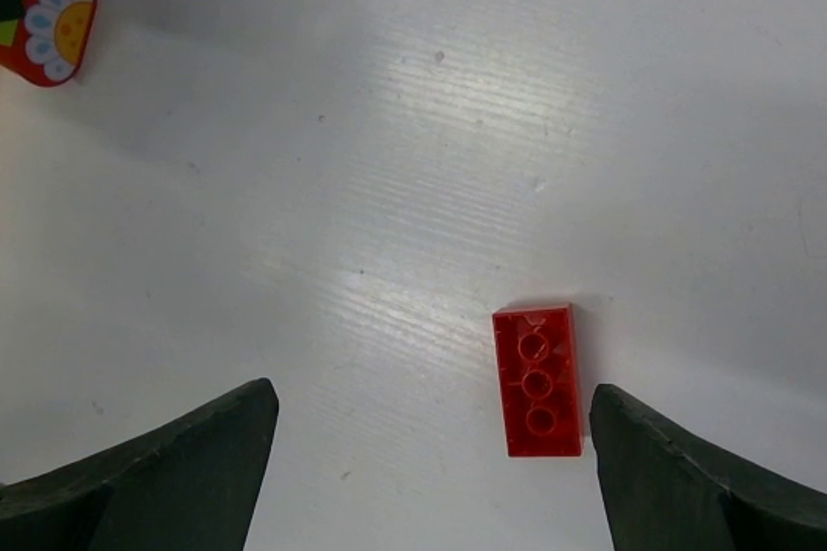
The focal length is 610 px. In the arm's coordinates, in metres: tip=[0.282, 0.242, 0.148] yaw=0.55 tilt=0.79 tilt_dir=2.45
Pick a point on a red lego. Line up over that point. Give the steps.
Red lego: at (535, 339)
Going straight down, the gripper lands at: (528, 329)
Error right in the picture ≈ 0.003 m
Error up in the picture ≈ -0.004 m
Picture right, in the arm's axes = (cos(yaw), sin(yaw)) = (cos(0.55), sin(0.55)) = (0.853, 0.523)
Picture up, in the arm's axes = (-sin(yaw), cos(yaw)) = (-0.523, 0.853)
Move = error right × picture right + error up × picture up = 0.003 × (0.853, 0.523) + (-0.004) × (-0.523, 0.853) = (0.005, -0.002) m
New position = tip + move = (0.282, 0.242) + (0.005, -0.002) = (0.287, 0.240) m
Length of the move = √(0.005² + (-0.002)²) = 0.005 m
Lined up before moving (within 0.02 m)? 0.005 < 0.02, so yes
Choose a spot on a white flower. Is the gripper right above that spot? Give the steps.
White flower: at (59, 19)
Going straight down, the gripper lands at: (528, 329)
Error right in the picture ≈ -0.235 m
Error up in the picture ≈ 0.148 m
Picture right, in the arm's axes = (cos(yaw), sin(yaw)) = (cos(0.55), sin(0.55)) = (0.853, 0.523)
Picture up, in the arm's axes = (-sin(yaw), cos(yaw)) = (-0.523, 0.853)
Move = error right × picture right + error up × picture up = -0.235 × (0.853, 0.523) + 0.148 × (-0.523, 0.853) = (-0.278, 0.003) m
New position = tip + move = (0.282, 0.242) + (-0.278, 0.003) = (0.004, 0.245) m
Length of the move = √((-0.278)² + 0.003²) = 0.278 m
Lined up (within 0.02 m)? 0.278 ≥ 0.02, so no
